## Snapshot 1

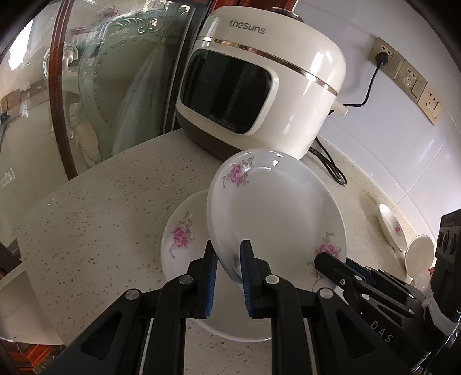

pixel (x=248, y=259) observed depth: 0.09 m
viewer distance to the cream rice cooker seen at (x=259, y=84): 0.14 m
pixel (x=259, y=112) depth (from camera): 0.16 m
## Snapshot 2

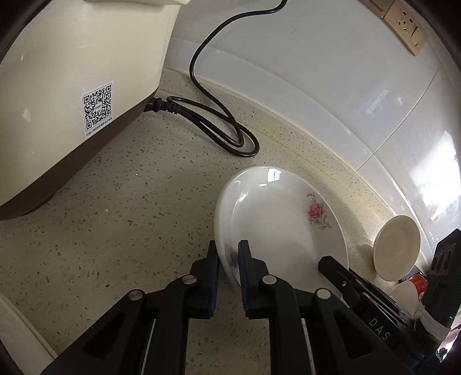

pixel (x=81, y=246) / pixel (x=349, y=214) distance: 0.35 m
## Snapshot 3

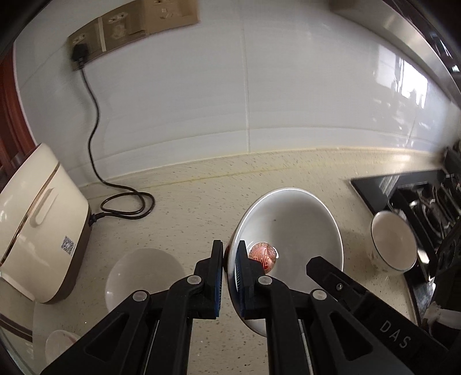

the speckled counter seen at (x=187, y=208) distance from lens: 0.32 m
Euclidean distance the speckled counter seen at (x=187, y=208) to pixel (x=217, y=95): 0.21 m
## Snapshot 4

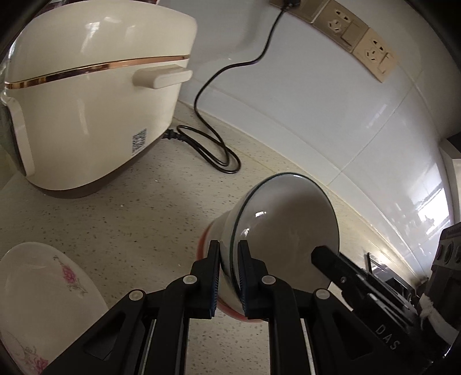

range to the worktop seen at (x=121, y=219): 0.18 m
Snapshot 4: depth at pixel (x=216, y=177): 0.29 m
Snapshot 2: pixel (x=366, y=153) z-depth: 0.25 m
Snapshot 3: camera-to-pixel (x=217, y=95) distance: 0.27 m
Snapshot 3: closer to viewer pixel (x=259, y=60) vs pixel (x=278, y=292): Pixel (x=278, y=292)
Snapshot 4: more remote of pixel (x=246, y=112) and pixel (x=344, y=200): Pixel (x=344, y=200)
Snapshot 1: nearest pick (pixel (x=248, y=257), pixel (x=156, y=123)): Pixel (x=248, y=257)
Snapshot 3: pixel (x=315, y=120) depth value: 0.31 m
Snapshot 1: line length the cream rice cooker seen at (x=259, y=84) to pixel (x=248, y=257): 0.15 m
